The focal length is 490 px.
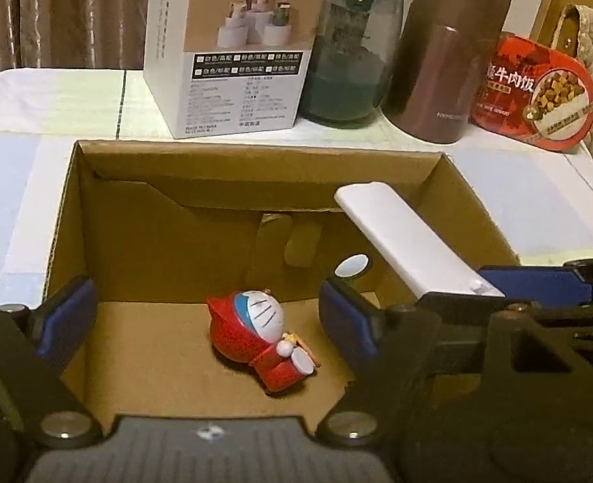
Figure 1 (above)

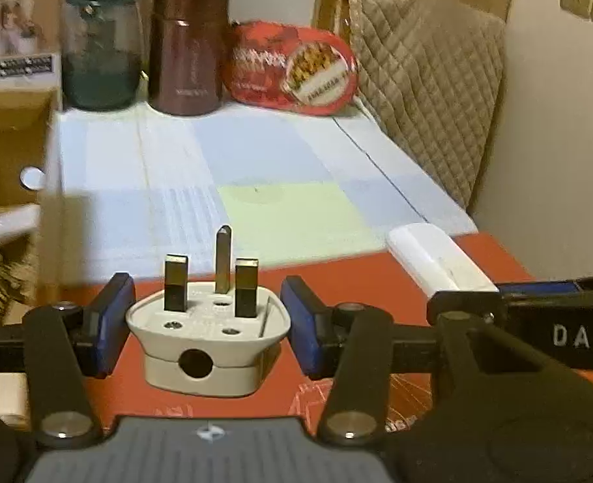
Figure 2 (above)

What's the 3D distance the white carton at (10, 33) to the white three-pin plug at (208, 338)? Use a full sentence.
As the crow flies, the white carton at (10, 33) to the white three-pin plug at (208, 338) is 57.1 centimeters.
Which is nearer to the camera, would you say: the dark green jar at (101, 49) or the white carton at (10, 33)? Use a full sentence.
Between the dark green jar at (101, 49) and the white carton at (10, 33), the lens is nearest to the white carton.
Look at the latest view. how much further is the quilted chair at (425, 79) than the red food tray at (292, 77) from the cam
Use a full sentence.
How much farther the quilted chair at (425, 79) is than the red food tray at (292, 77) from the camera: 17.7 centimeters.
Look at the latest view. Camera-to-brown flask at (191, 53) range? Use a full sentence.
The depth at the brown flask at (191, 53) is 61.6 centimeters.
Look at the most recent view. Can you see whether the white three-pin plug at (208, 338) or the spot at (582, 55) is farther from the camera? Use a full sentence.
Of the white three-pin plug at (208, 338) and the spot at (582, 55), the more remote from the camera is the spot at (582, 55).
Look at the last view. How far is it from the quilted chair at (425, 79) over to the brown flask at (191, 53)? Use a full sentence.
The distance separating the quilted chair at (425, 79) and the brown flask at (191, 53) is roughly 48.4 centimeters.
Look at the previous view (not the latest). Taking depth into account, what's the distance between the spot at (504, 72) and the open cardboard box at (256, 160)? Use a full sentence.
A string stretched from the spot at (504, 72) to the open cardboard box at (256, 160) would measure 47.2 centimeters.
